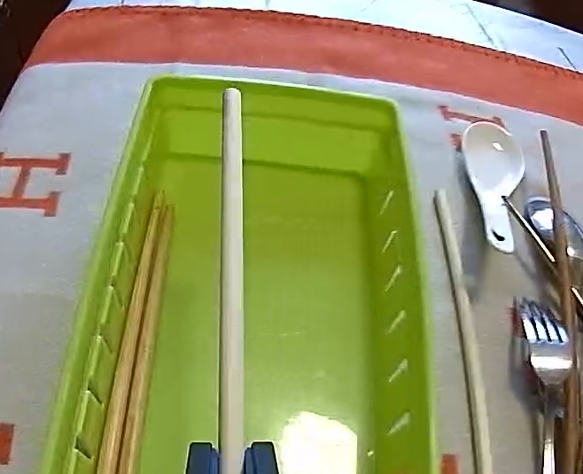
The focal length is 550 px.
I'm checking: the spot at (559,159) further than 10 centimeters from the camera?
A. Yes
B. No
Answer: A. Yes
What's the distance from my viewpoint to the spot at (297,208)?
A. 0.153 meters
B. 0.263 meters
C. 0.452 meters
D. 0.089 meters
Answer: B. 0.263 meters
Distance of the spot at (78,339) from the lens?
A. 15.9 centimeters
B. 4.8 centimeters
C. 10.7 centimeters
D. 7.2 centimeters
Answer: A. 15.9 centimeters
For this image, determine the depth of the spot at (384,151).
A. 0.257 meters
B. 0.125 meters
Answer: A. 0.257 meters
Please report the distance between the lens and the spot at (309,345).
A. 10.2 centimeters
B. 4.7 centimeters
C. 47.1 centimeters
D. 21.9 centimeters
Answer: D. 21.9 centimeters
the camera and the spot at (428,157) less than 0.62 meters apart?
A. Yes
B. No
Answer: A. Yes
